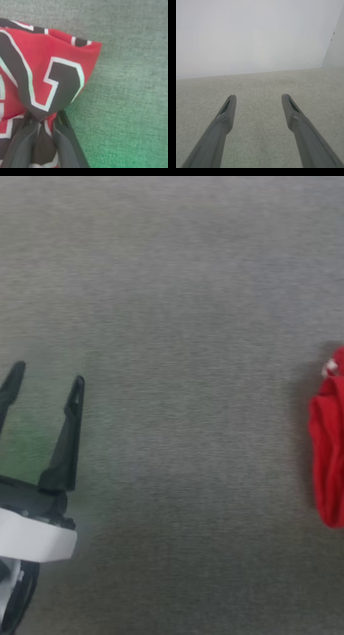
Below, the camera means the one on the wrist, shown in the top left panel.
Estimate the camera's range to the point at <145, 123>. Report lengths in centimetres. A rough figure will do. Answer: 9 centimetres.
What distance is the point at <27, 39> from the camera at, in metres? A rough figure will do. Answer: 0.07 metres.
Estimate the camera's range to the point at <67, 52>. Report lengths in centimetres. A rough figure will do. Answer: 8 centimetres.
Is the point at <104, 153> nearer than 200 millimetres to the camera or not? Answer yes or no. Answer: Yes.
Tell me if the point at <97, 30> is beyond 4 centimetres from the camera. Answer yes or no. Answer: Yes.
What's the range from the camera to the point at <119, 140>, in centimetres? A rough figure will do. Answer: 9 centimetres.
